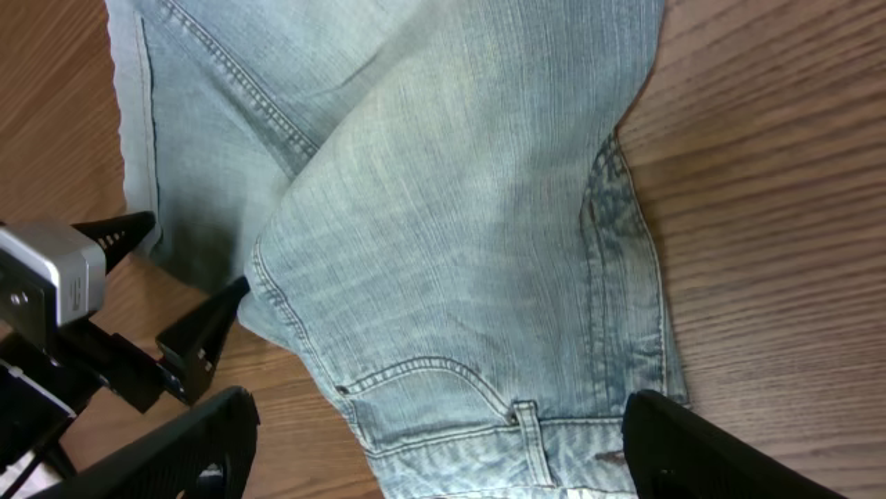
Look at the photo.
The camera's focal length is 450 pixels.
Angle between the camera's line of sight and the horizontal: 62 degrees
